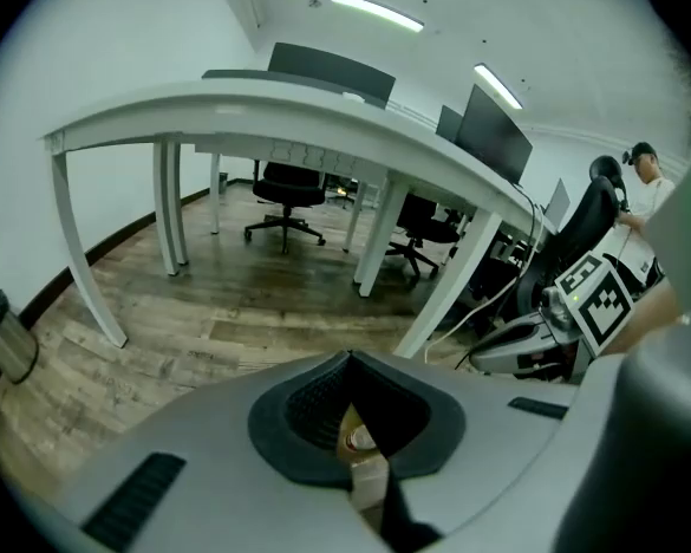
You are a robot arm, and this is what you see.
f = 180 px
Compute the depth of the point at (311, 271) in camera coordinates.
Approx. 119.8 cm.
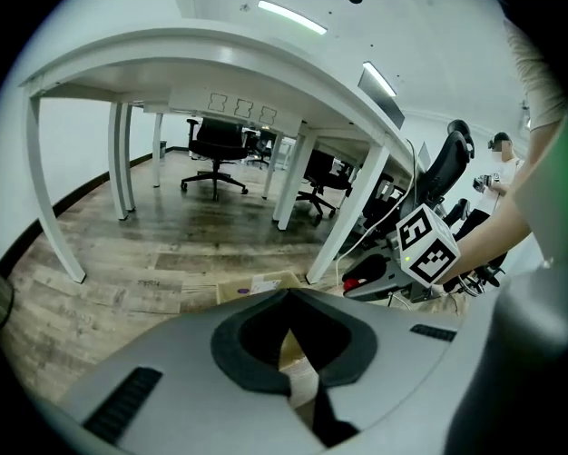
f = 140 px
Compute the depth of the point at (230, 184) in camera coordinates.
Approx. 159.3 cm.
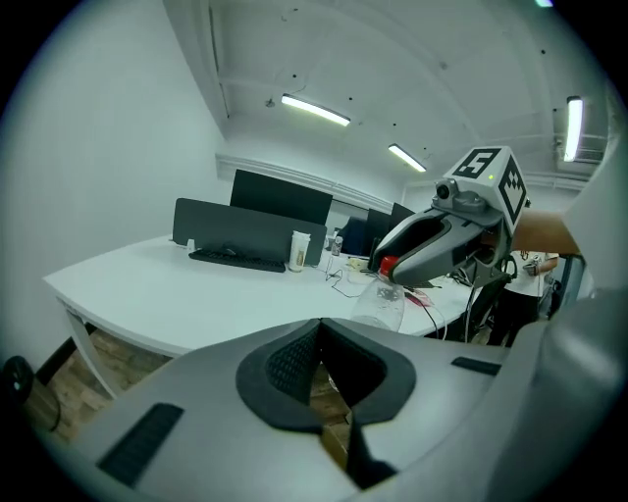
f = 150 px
Compute the depth of the point at (318, 134) in camera coordinates.
Approx. 326.2 cm.
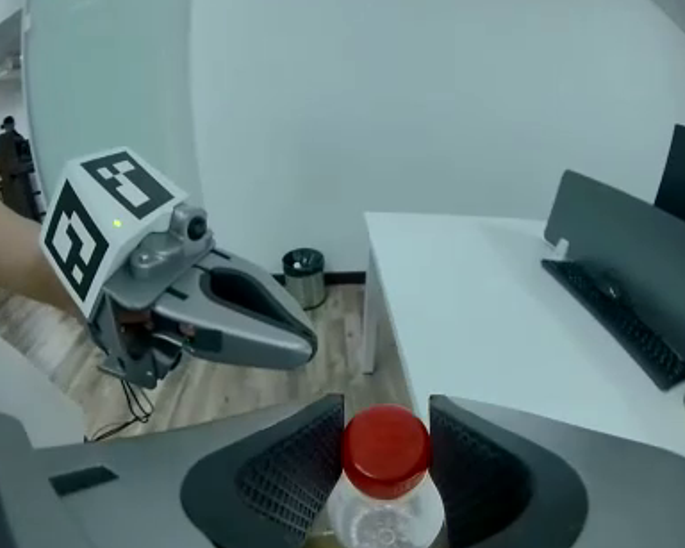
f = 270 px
Compute the depth of the point at (321, 109) in camera coordinates.
Approx. 125.4 cm.
